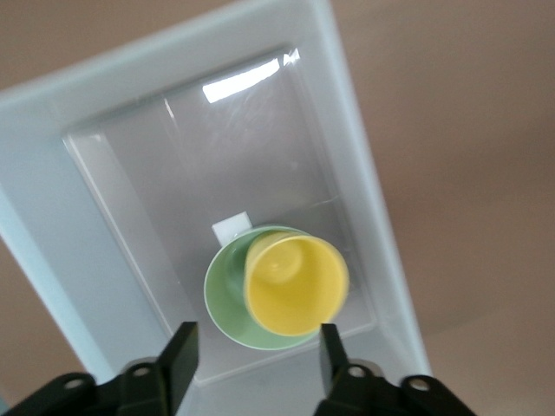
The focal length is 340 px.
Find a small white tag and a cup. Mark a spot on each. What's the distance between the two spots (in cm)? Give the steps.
Small white tag: at (231, 227), depth: about 32.8 cm
Cup: at (297, 282), depth: about 30.9 cm
Offset across the image: about 8.0 cm
Depth offset = 32.8 - 30.9 = 1.9 cm
Straight-line distance = sqrt(offset across the image^2 + depth offset^2) = sqrt(8.0^2 + 1.9^2) = 8.2 cm
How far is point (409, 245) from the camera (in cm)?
34.1
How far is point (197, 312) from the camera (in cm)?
35.3
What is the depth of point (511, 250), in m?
0.347
